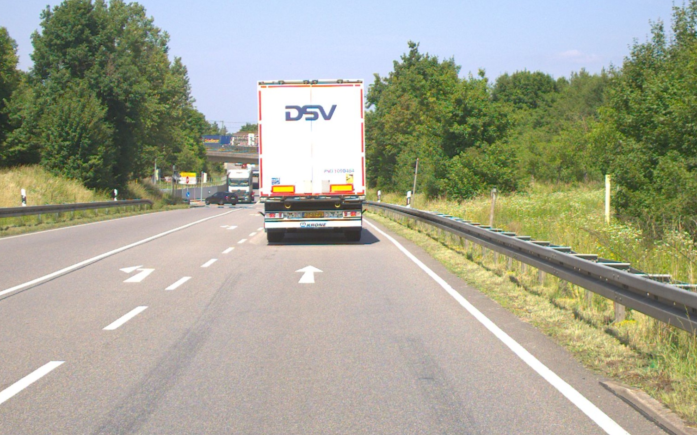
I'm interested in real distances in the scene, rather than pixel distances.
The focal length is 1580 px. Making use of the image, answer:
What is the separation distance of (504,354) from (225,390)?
3.38m

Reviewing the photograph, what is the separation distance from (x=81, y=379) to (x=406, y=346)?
3563 millimetres

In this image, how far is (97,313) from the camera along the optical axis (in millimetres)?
17954

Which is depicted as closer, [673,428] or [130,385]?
[673,428]

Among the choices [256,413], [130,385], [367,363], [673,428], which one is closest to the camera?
[673,428]

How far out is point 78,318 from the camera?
56.9 ft

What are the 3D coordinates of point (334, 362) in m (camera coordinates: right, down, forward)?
(-0.12, 1.21, 13.28)

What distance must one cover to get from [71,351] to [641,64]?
89.6 feet

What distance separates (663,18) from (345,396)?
29.4 meters

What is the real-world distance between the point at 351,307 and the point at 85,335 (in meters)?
4.54

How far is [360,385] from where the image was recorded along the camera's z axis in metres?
11.8

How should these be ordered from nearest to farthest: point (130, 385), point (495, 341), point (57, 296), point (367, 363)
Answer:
point (130, 385)
point (367, 363)
point (495, 341)
point (57, 296)

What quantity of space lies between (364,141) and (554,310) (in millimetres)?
19312

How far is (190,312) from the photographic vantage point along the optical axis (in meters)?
18.4

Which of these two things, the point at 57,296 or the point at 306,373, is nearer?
the point at 306,373

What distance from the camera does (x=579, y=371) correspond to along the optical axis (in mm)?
12721

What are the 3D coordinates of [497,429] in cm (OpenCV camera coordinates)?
(92, 130, 977)

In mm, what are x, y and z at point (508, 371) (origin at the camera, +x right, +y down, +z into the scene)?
(1294, 1228, 12765)

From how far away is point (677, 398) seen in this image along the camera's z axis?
10.4 meters

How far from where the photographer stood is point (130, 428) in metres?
9.74

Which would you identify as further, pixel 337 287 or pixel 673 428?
pixel 337 287

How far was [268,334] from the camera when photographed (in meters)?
16.0

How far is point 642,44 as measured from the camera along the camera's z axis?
39.1 metres
